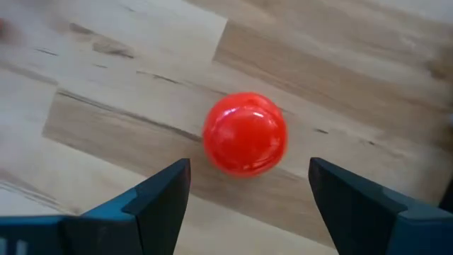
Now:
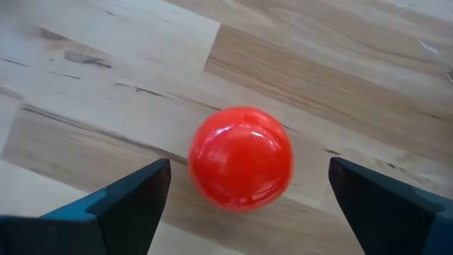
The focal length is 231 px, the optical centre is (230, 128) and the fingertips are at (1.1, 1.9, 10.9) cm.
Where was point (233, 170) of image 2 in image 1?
[238, 144]
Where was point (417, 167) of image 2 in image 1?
[393, 144]
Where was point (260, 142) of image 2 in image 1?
[260, 121]
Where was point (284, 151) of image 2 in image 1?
[280, 129]
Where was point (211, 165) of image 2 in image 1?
[221, 140]
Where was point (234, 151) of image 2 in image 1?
[239, 128]
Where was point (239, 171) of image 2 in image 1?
[243, 144]
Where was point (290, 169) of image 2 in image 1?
[284, 144]
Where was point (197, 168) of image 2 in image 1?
[210, 142]
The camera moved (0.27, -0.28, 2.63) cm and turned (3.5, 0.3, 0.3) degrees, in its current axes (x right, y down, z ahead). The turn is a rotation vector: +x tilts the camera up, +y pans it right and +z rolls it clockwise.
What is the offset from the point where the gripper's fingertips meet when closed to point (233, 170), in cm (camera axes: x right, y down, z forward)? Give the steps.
In image 1: (238, 144)
Lens distortion: small
Corrected for the turn = (238, 144) rotated by (-3.5, -0.3, -0.3) degrees = (237, 158)
Shift in y = 158 - 170 = -12 px
Pixels from centre = 158 - 128 = 30 px
Depth = (focal length · move down - pixels from centre · move ahead) / shift = (231 · (-0.28) - 30 · 2.63) / (-12) = (-64.68 - 78.9) / (-12) = -143.58 / (-12) = 12.0 cm
Right of the camera = (x - centre x) · depth / focal length = (233 - 230) · 12.0 / 231 = 0.2 cm
Down from the camera = (y - centre y) · depth / focal length = (170 - 128) · 12.0 / 231 = 2.2 cm
Offset = (right, down, depth) - fingertips = (0.2, 2.2, 12.0) - (1.1, 1.9, 10.9) = (-0.9, 0.3, 1.1) cm
Between the fingers? maybe
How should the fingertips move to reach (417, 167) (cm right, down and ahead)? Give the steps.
In image 1: (393, 144)
Lens distortion: small
Corrected for the turn = (393, 144) rotated by (-3.5, -0.3, -0.3) degrees = (392, 157)
Shift in x = 392 - 417 = -25 px
Pixels from centre = 392 - 230 = 162 px
Depth = (focal length · move right - pixels from centre · move ahead) / shift = (231 · 0.27 - 162 · 2.63) / (-25) = (62.37 - 426.06) / (-25) = -363.69 / (-25) = 14.5 cm
Right of the camera ≈ 12.0 cm
Down from the camera ≈ 2.5 cm
Offset = (right, down, depth) - fingertips = (12.0, 2.5, 14.5) - (1.1, 1.9, 10.9) = (10.9, 0.6, 3.6) cm
Between the fingers? no
